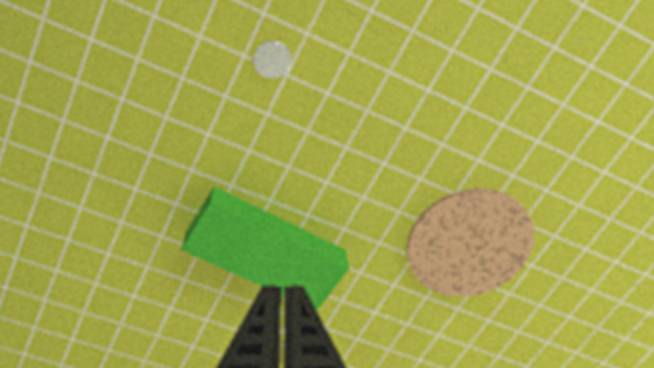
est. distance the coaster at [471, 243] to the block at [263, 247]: 0.16 metres
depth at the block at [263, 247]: 0.38 metres
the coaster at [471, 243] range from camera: 0.42 metres
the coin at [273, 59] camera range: 0.33 metres
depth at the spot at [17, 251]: 0.39 metres
